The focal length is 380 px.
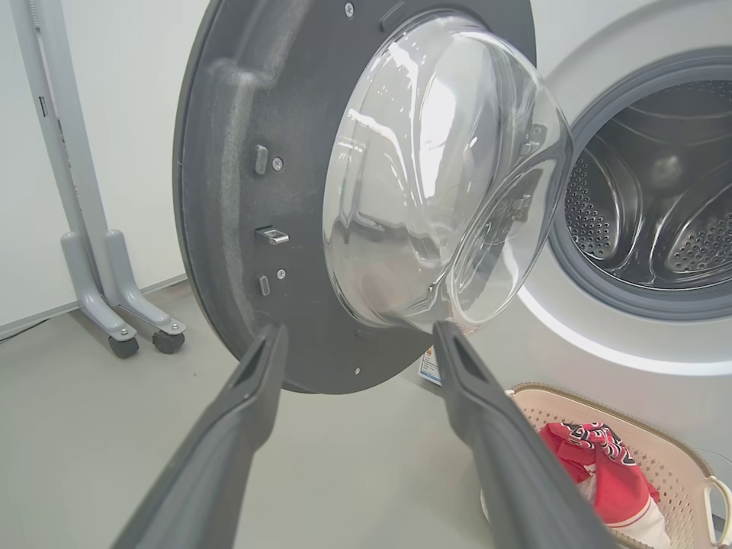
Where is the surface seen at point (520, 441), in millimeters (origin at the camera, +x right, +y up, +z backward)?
(30, -32, -74)

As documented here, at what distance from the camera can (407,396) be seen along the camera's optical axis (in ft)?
2.456

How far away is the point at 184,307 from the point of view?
0.942m

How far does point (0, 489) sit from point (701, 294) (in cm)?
99.3

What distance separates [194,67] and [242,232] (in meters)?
0.093

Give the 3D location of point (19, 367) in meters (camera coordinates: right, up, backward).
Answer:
(-0.683, -0.184, -0.705)

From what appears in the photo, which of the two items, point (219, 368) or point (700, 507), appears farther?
point (219, 368)

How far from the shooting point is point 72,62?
64.7 centimetres

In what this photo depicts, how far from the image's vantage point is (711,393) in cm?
49.2

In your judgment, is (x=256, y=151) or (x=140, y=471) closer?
(x=256, y=151)

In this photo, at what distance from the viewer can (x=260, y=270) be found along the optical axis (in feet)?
0.816

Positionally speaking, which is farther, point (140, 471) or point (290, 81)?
point (140, 471)

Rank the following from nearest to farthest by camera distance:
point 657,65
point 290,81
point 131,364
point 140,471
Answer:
point 290,81
point 657,65
point 140,471
point 131,364

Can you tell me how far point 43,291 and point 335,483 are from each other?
72.0 centimetres

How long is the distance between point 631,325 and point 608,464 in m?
0.192

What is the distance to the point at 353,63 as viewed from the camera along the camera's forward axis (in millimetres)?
237

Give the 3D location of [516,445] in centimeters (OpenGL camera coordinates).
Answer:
(2.9, -3.3, -7.3)

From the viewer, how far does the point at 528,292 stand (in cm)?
59.5

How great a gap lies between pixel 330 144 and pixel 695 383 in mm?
570

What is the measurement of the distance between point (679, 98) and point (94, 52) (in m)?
0.929

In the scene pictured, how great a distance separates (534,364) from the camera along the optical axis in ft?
2.036

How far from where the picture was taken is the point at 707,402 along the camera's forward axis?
499 mm

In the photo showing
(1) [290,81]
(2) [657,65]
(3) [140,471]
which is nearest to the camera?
(1) [290,81]
